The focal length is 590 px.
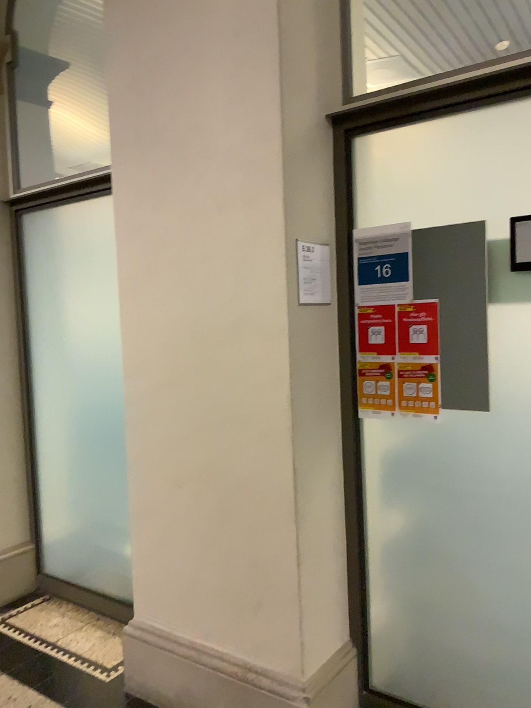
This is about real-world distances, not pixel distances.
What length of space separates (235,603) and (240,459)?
528mm

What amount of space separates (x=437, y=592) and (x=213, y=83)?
1.90 m

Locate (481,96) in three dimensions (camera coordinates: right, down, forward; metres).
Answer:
(0.67, -0.77, 1.81)

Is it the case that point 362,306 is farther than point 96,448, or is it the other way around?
point 96,448

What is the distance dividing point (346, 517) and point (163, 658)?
3.02ft

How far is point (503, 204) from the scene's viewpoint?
182 centimetres

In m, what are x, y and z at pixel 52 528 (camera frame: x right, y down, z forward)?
(-1.22, 1.05, 3.40)

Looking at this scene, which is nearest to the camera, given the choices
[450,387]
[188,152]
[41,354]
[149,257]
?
[450,387]

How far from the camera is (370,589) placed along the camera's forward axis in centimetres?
217

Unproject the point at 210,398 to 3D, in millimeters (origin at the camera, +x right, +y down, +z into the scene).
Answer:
(-194, 186, 2111)

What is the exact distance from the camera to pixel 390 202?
6.72ft

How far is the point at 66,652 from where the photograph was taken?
2.62 m

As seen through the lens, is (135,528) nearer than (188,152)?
No

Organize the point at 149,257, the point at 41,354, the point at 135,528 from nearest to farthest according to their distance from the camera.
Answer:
the point at 149,257
the point at 135,528
the point at 41,354

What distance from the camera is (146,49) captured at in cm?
219

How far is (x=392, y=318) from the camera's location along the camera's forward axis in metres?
2.03

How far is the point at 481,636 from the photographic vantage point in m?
1.93

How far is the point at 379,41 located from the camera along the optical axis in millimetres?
2307

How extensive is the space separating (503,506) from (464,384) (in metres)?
0.40

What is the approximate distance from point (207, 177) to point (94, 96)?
1.81 m

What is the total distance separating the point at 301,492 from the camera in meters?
1.95

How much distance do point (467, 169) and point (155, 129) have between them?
1.12m
